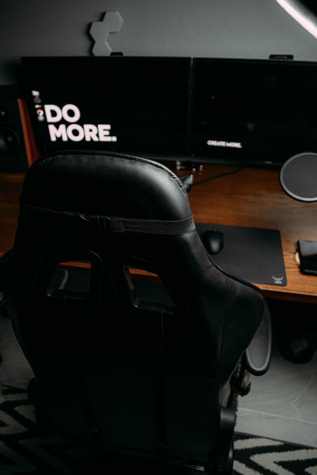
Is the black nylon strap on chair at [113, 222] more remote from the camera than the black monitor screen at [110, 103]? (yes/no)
No.

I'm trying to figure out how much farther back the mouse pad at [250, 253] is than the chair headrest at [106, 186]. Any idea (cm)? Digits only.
52

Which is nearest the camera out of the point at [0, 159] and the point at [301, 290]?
point at [301, 290]

